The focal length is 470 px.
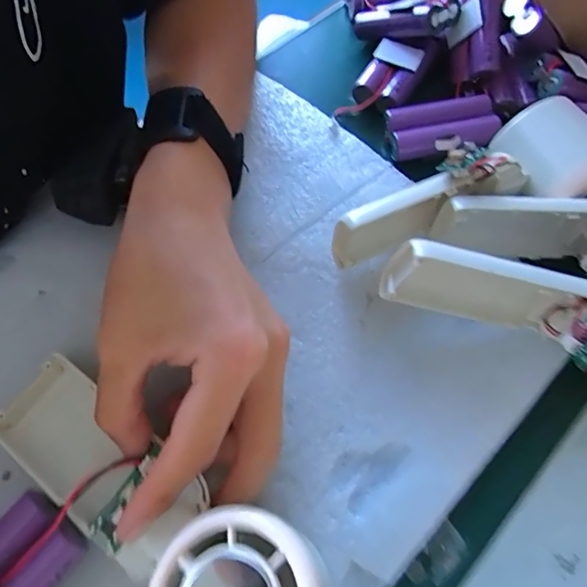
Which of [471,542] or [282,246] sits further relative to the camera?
[282,246]

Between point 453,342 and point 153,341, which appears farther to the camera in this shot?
point 453,342

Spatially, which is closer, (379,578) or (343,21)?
(379,578)

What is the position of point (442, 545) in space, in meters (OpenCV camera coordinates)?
(0.066, 0.112, 0.216)

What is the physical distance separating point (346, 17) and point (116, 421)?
0.34 metres

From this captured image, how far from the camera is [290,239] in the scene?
26.4cm

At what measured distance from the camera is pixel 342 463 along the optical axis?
22.2cm

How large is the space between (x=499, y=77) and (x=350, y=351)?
0.703ft

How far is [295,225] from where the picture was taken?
0.27m

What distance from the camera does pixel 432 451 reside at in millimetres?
225

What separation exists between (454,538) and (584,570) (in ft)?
0.18

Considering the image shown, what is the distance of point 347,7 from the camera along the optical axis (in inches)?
14.10

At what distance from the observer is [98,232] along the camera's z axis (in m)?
0.27

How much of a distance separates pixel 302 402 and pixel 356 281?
2.77 inches

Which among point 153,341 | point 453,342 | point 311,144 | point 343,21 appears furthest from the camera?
point 343,21

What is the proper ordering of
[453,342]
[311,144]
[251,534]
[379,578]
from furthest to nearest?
[311,144] → [453,342] → [379,578] → [251,534]

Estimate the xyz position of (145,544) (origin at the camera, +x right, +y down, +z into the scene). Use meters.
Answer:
(-0.055, 0.093, 0.179)

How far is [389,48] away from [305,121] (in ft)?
0.27

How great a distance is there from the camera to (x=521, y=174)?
25.0 cm

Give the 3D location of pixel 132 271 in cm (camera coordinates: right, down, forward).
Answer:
(-6.5, -0.9, 18.9)

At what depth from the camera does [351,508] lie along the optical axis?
0.21 meters

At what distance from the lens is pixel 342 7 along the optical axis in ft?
1.20

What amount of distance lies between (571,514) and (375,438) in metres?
0.09
